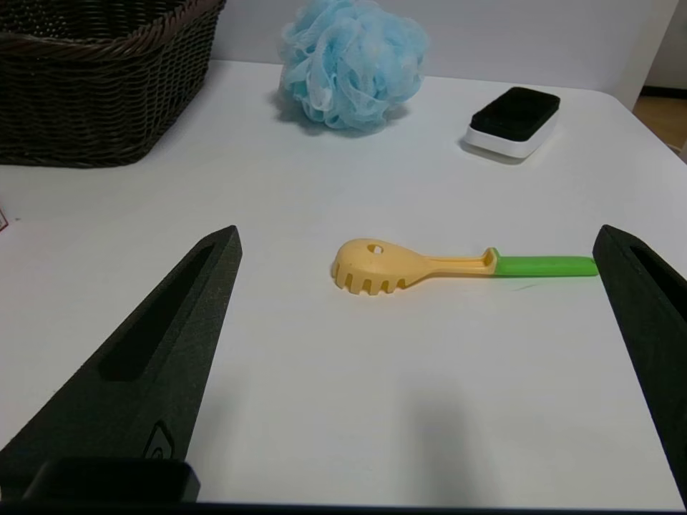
How far is the spot at (134, 435) from me, looking through this camera?
A. 10.2 inches
B. 6.7 inches
C. 4.4 inches
D. 2.8 inches
Answer:
D
the depth at the spot at (131, 106)?
A. 28.5 inches
B. 6.9 inches
C. 14.1 inches
Answer:
C
What's the z-distance of the spot at (142, 267) from the camera?
A. 23.6 inches
B. 16.5 inches
C. 11.5 inches
Answer:
C
